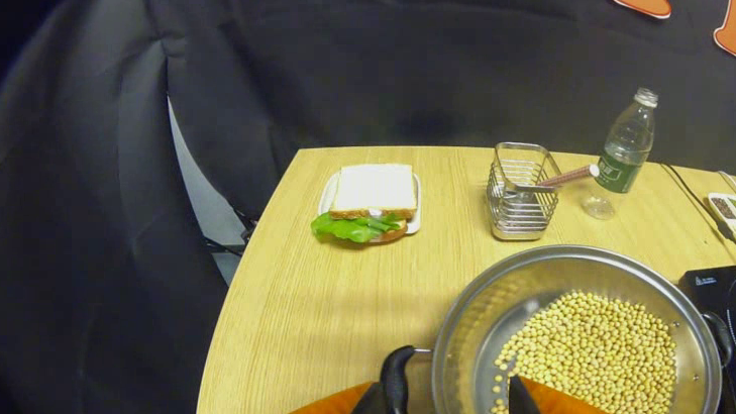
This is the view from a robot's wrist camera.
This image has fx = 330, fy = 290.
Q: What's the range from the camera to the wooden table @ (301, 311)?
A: 0.339 m
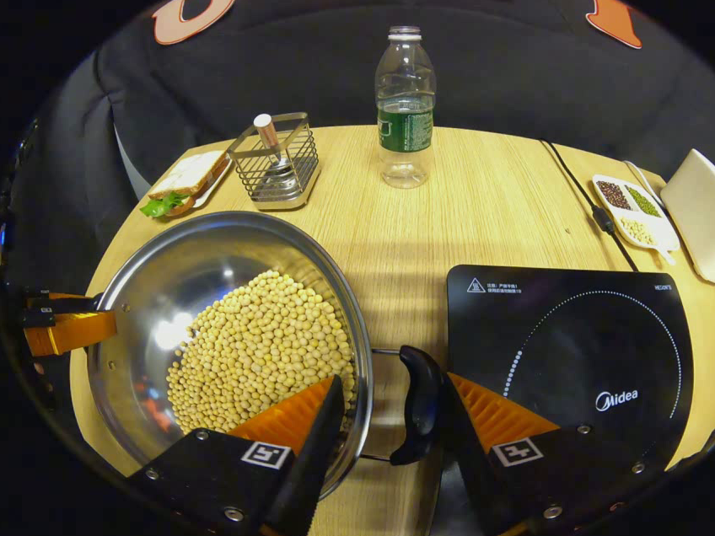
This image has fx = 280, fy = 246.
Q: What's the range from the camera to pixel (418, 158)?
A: 0.254 m
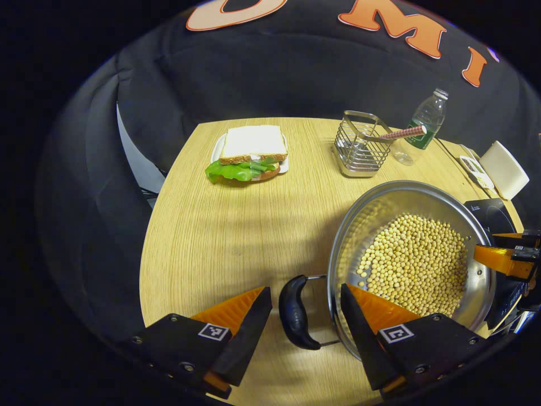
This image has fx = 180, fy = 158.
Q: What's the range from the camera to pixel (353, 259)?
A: 0.196 m
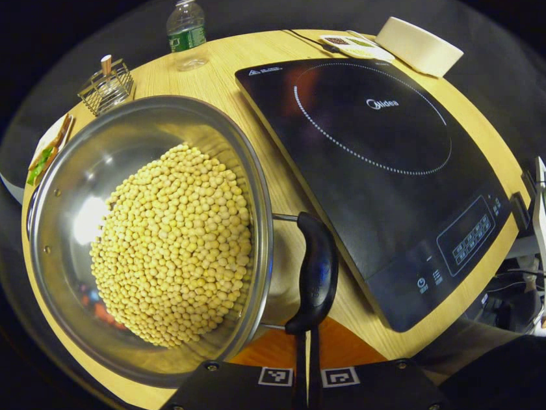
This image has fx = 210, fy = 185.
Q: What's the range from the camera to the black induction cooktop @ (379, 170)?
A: 0.148 m
